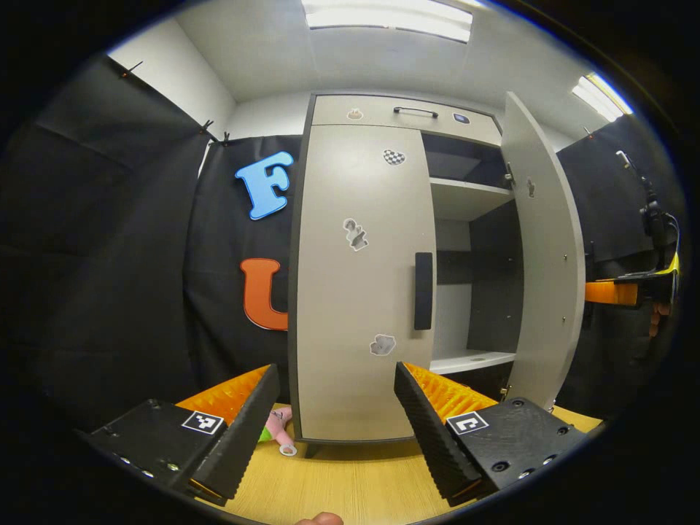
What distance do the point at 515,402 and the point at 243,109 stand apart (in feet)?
6.650

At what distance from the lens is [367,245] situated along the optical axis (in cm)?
40.8

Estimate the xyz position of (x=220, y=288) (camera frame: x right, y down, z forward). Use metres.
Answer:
(-0.498, 0.113, 0.796)

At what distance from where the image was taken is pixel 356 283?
1.322ft

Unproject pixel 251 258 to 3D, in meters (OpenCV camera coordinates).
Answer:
(-0.382, -0.018, 0.847)

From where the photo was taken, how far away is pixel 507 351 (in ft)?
1.497

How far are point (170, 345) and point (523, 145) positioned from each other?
1235 millimetres

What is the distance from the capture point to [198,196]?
804 millimetres

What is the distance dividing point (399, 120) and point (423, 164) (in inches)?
5.93

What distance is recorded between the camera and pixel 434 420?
72 millimetres

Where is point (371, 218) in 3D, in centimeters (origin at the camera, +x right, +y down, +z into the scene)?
(3.9, -9.1, 41.4)

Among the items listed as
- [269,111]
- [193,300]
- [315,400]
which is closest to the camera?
[315,400]

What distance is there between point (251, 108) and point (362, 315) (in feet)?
5.949

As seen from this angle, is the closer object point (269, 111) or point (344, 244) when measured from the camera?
point (344, 244)

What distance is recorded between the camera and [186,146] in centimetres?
66.6

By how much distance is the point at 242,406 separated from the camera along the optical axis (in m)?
0.082

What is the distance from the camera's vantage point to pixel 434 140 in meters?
0.470

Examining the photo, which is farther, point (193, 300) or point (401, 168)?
point (193, 300)

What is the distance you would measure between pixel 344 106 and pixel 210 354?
1.058 metres

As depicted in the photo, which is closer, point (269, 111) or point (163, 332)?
point (163, 332)

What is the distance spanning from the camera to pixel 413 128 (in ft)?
1.450

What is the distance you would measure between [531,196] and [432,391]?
1.666 feet

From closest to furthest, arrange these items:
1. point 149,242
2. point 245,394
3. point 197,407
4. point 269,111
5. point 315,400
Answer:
point 197,407 → point 245,394 → point 315,400 → point 149,242 → point 269,111
